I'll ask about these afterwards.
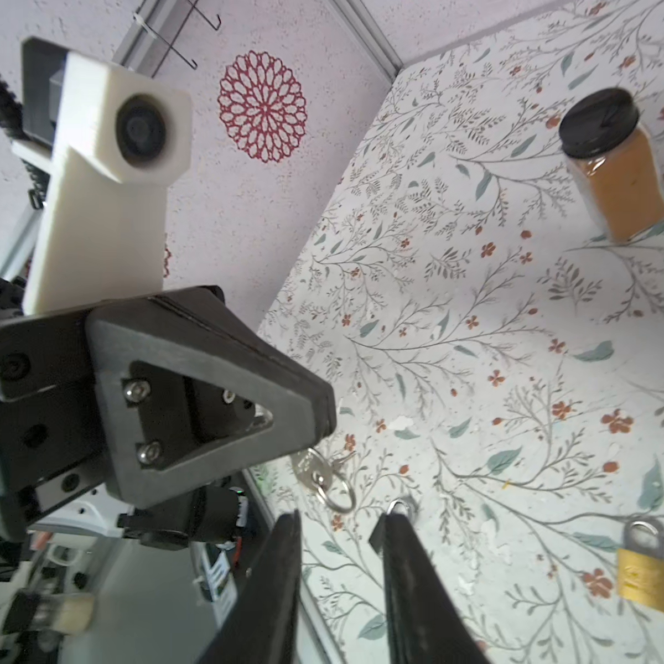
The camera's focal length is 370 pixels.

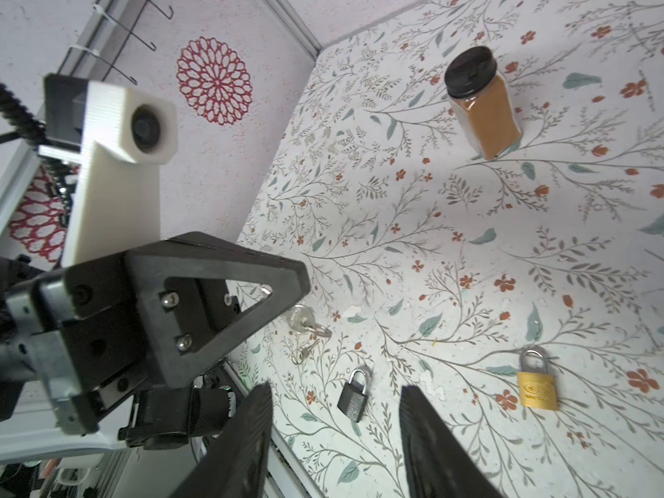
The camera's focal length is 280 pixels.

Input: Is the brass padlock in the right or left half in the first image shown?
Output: right
